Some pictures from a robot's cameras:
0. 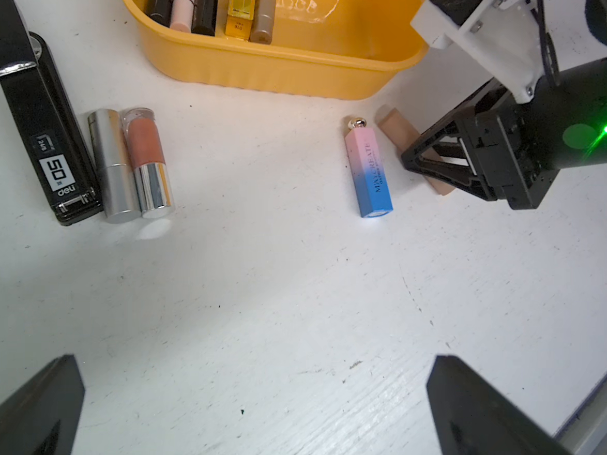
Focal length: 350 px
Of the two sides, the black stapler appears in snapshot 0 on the left.
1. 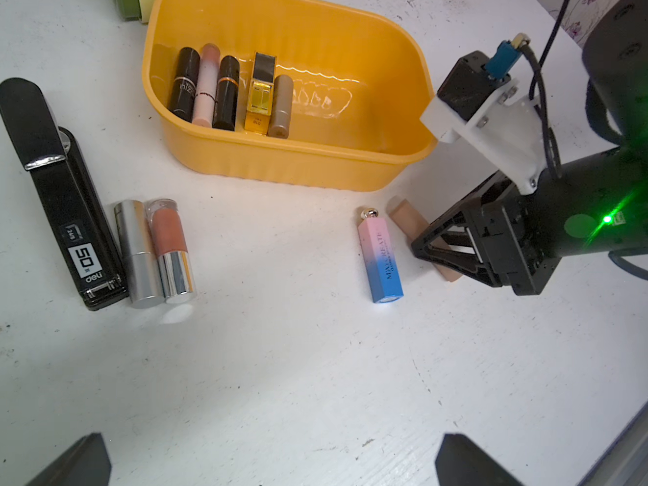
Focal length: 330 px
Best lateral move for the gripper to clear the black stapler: right.
